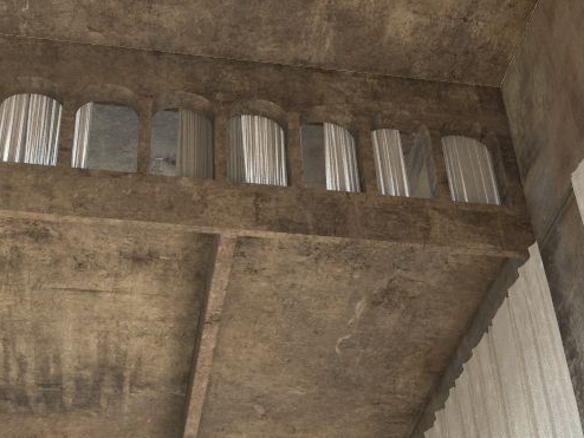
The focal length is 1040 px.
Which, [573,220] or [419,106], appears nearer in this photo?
[573,220]

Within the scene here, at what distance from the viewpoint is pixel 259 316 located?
13.6 metres

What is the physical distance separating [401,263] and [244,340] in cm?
250

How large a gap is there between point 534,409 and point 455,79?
4584 mm

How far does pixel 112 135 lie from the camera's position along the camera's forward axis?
16.9 meters

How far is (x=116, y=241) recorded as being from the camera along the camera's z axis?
485 inches

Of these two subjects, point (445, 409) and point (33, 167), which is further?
point (445, 409)

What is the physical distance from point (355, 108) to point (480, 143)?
5.73ft

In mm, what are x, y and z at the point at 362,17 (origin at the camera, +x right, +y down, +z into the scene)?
(832, -2366, 12883)

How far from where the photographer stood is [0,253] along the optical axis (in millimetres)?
12369

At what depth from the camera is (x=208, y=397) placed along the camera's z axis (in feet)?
49.1

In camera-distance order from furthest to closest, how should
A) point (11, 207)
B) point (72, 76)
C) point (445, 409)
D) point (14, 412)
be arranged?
point (14, 412)
point (445, 409)
point (72, 76)
point (11, 207)

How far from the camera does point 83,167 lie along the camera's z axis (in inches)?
476

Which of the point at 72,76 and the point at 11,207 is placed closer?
the point at 11,207

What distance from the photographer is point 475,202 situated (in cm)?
1281

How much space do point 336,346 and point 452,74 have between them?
12.6 ft

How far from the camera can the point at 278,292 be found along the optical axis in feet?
43.3

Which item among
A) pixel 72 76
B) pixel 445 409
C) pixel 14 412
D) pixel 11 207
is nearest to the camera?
pixel 11 207

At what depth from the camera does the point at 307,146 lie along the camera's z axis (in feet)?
56.8

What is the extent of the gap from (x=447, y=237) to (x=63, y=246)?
4.49 m

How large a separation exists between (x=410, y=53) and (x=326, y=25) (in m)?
1.15

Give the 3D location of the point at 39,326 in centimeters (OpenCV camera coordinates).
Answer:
(-331, 140, 1349)

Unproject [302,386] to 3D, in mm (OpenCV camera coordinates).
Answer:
(148, 2420, 14866)
